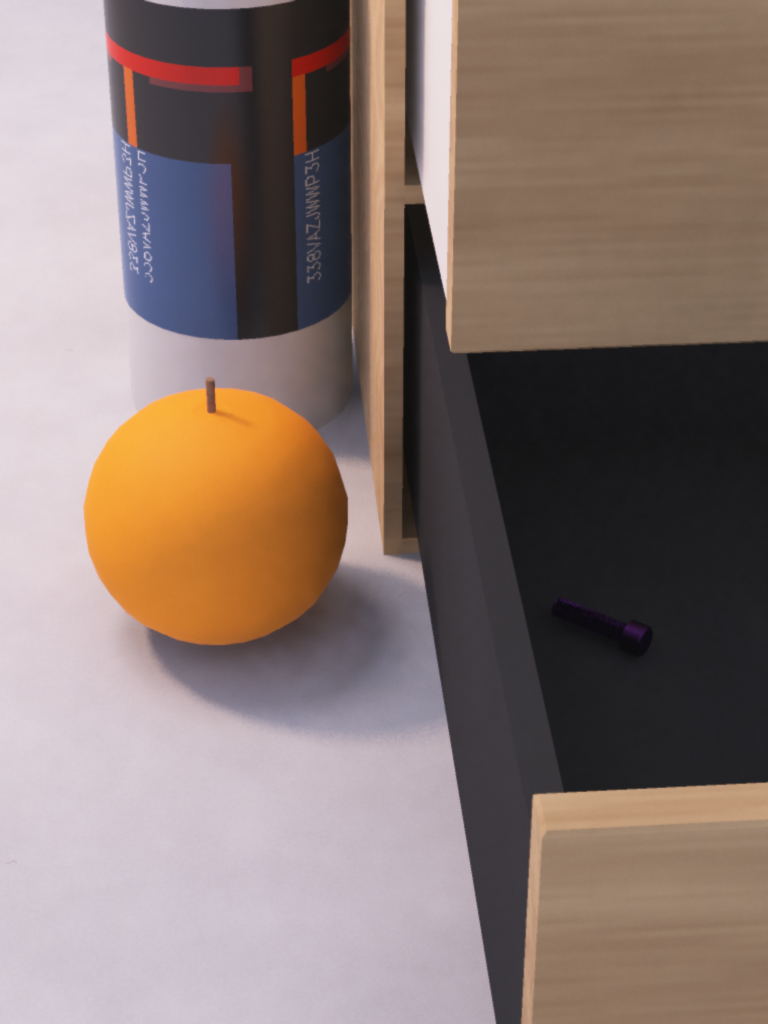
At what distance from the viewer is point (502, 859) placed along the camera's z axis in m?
0.478

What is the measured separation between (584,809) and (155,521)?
222 millimetres

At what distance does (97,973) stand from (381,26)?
0.258 meters

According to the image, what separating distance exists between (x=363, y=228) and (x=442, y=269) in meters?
0.153

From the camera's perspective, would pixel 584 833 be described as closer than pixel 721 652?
Yes

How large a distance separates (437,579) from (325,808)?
0.242ft

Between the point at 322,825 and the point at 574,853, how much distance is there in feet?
0.589

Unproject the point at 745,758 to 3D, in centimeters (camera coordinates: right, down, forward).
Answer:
(9.5, 6.5, 57.9)

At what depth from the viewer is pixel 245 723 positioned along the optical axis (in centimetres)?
60.5

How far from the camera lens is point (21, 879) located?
553 millimetres

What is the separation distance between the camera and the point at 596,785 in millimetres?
570

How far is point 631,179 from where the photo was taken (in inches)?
19.81

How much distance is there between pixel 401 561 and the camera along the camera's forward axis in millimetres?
670

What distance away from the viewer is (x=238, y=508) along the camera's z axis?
59.2cm

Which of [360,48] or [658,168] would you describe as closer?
[658,168]

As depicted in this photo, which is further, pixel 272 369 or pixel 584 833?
pixel 272 369

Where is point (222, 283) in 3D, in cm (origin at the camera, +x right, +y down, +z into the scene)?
(-5.1, -7.2, 69.3)

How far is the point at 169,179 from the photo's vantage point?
0.678m

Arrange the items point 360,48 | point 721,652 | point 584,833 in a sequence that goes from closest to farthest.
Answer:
point 584,833
point 721,652
point 360,48

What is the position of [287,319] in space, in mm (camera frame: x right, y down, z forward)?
(-31, -62, 705)

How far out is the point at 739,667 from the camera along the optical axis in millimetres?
612

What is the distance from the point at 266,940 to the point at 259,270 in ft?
0.784

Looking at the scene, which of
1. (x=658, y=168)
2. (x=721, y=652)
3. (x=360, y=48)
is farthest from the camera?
(x=360, y=48)
